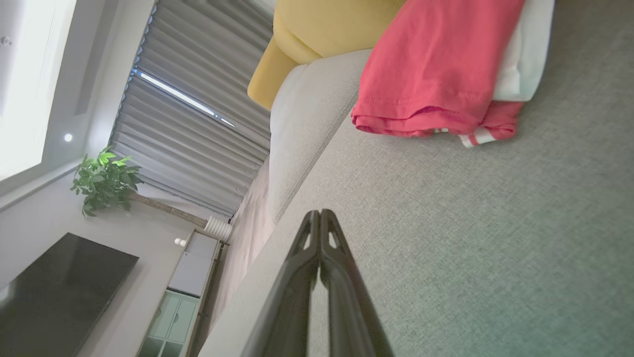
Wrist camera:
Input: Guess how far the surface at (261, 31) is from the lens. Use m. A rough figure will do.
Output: 3.0
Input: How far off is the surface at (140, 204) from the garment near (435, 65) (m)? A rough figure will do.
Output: 4.0
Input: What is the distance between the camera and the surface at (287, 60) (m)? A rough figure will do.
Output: 2.4
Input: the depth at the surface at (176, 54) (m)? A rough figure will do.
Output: 3.0
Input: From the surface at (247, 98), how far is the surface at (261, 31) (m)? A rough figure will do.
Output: 0.8
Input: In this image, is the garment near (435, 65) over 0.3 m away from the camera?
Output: No
